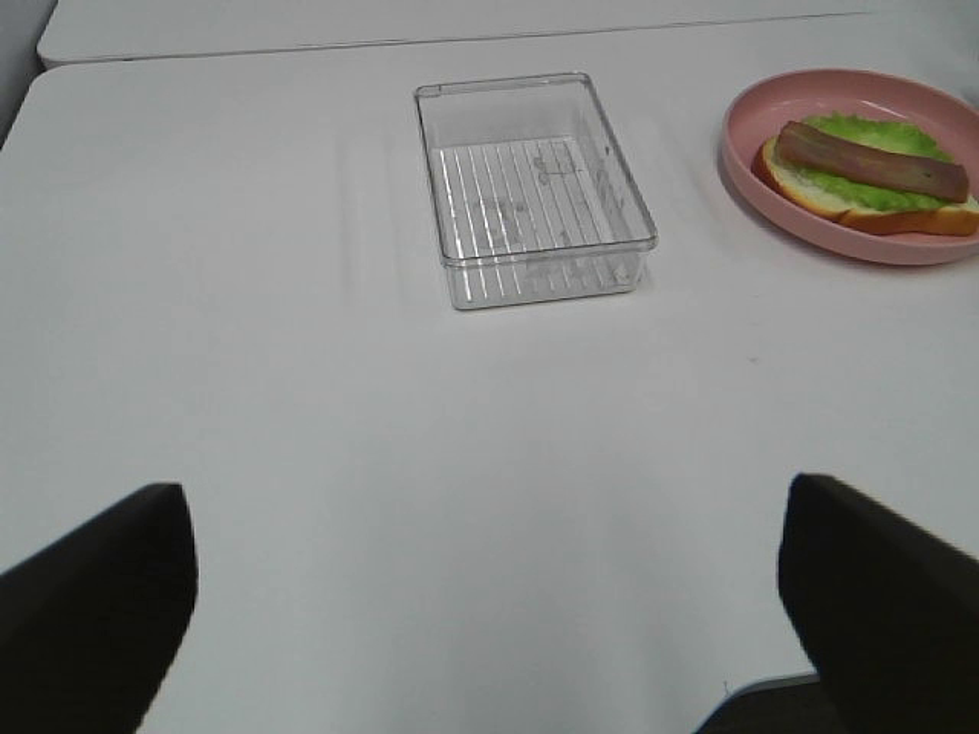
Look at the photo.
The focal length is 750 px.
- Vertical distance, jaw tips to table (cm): 24
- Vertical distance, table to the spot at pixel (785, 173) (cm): 3
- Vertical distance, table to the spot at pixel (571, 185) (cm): 0
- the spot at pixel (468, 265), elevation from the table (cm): 4
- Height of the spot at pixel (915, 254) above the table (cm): 2
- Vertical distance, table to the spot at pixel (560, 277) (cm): 2
